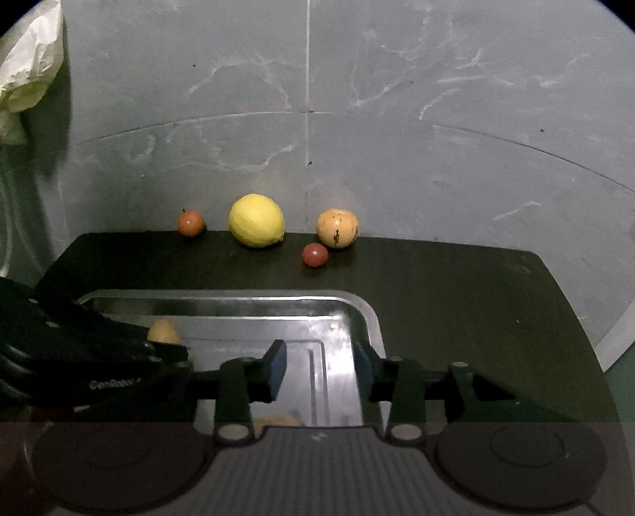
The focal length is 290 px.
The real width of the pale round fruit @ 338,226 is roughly 0.043 m.
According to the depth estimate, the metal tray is 0.225 m from the camera.
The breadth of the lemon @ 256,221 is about 0.055 m.
